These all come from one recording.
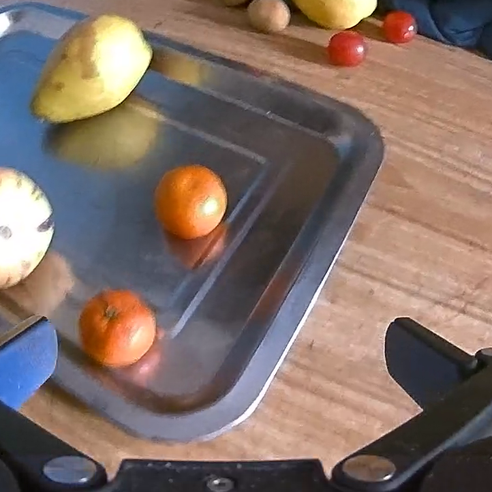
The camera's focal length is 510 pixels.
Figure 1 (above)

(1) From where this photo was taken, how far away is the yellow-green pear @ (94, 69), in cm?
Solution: 25.3
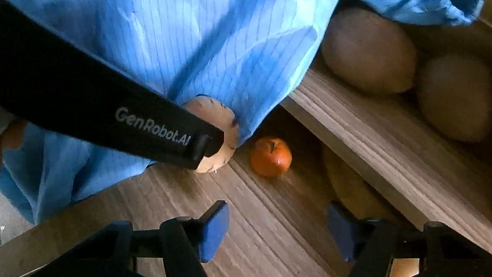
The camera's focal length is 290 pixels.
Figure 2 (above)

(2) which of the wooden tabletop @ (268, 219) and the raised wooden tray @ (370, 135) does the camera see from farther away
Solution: wooden tabletop
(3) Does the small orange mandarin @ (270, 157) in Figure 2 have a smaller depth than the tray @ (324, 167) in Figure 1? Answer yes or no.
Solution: yes
